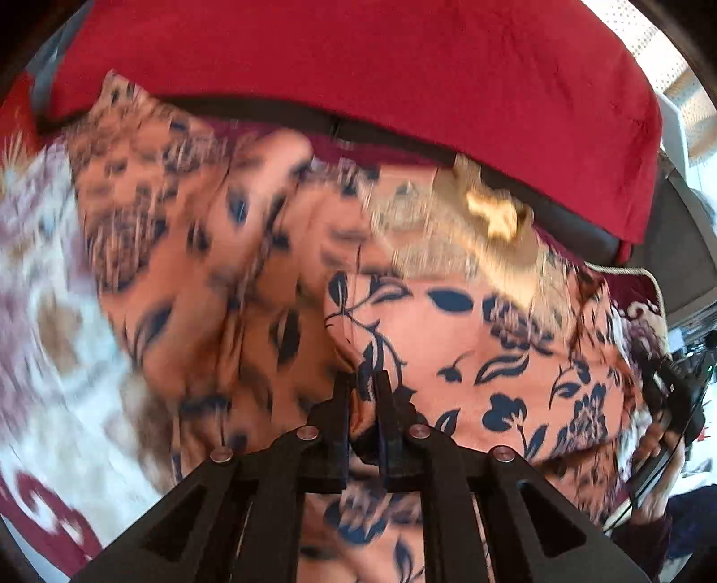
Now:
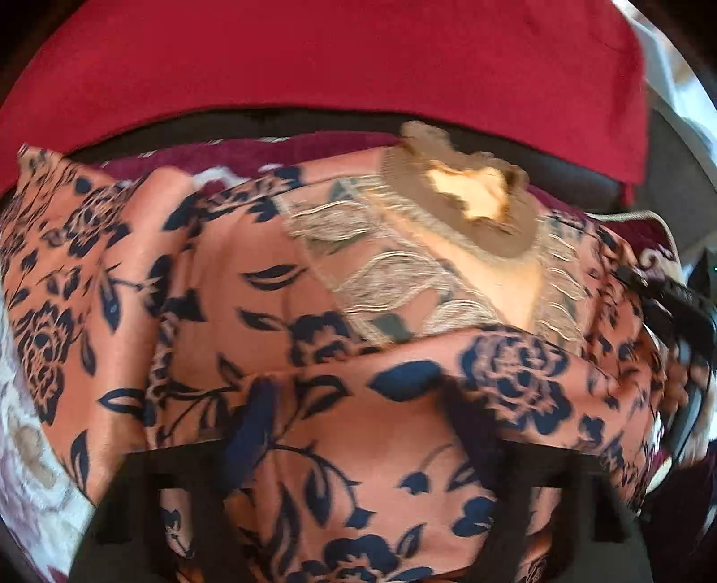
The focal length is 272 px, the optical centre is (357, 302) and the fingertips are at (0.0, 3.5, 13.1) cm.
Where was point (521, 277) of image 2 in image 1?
[523, 282]
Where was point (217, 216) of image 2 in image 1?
[312, 182]
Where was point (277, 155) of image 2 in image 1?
[349, 153]
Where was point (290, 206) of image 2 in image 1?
[368, 190]
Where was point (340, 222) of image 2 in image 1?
[403, 210]
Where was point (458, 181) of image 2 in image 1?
[484, 206]
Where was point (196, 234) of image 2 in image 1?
[296, 189]
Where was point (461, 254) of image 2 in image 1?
[483, 254]
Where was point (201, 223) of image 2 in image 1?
[299, 183]
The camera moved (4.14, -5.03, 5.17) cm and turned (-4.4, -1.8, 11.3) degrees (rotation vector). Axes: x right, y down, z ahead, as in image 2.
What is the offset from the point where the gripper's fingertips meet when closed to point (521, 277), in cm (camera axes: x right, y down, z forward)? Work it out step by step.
In image 1: (523, 282)
Lens distortion: too large to triangulate
Estimated depth ≈ 15.6 cm
Right of the camera ≈ 10.9 cm
Down from the camera ≈ -1.7 cm
From the fingertips = (right, down, depth) - fingertips = (10.9, -1.7, 15.6) - (0.0, 3.5, 13.1) = (10.9, -5.2, 2.5) cm
Between the fingers? no
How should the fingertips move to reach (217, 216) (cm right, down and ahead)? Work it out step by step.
In image 1: (312, 182)
Lens distortion: too large to triangulate
Estimated depth ≈ 14.3 cm
Right of the camera ≈ -8.5 cm
Down from the camera ≈ -5.3 cm
From the fingertips = (right, down, depth) - fingertips = (-8.5, -5.3, 14.3) - (0.0, 3.5, 13.1) = (-8.5, -8.8, 1.2) cm
Between the fingers? no
